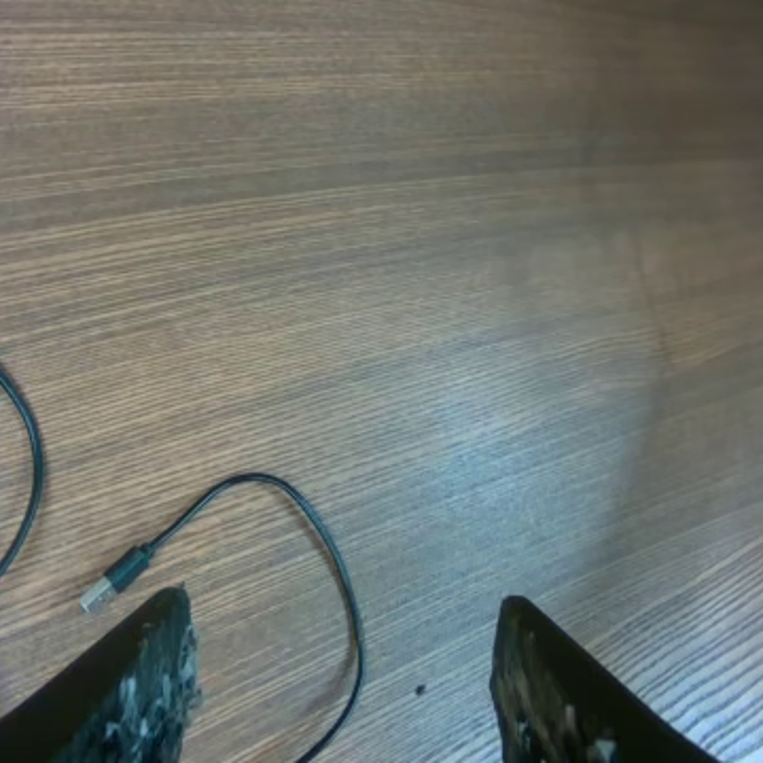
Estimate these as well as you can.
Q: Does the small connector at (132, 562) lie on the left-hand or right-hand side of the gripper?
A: left
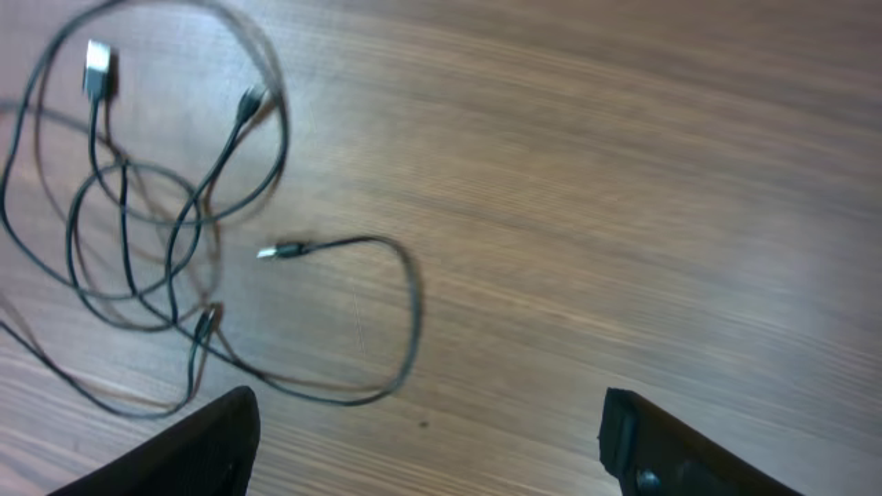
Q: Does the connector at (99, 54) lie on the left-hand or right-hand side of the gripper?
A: left
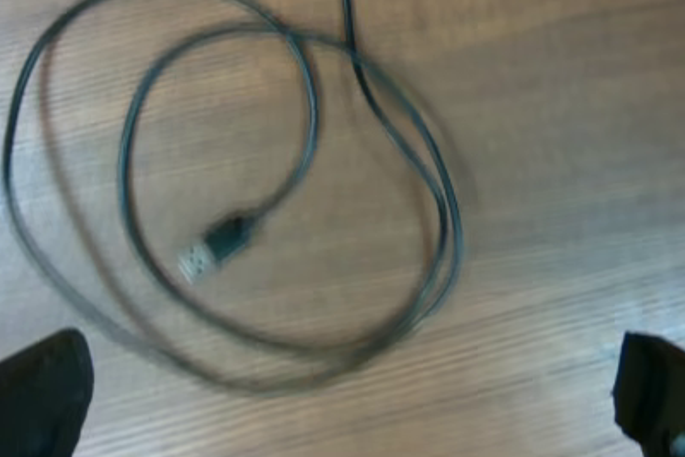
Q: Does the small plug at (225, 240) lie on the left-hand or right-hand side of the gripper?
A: left
